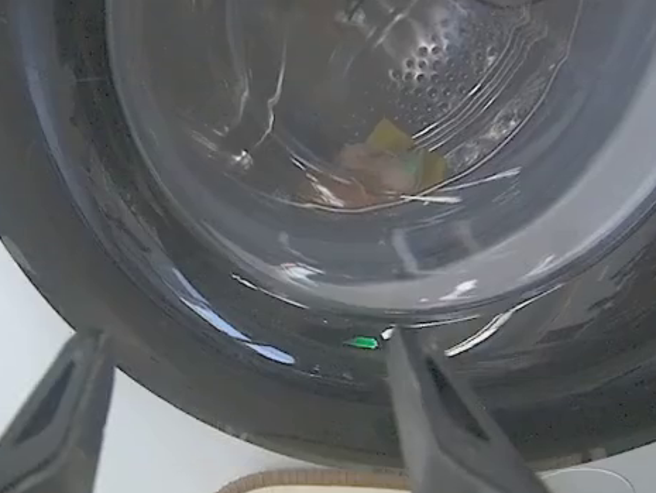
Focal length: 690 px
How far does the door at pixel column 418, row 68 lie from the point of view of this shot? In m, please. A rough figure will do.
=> 0.45 m
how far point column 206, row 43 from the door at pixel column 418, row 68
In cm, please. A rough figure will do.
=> 13 cm
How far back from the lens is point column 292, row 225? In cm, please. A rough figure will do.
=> 48 cm
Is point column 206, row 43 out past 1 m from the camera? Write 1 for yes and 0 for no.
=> 0
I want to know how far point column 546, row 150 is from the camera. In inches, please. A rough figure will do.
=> 18 in
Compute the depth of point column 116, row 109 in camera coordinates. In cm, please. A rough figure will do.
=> 42 cm
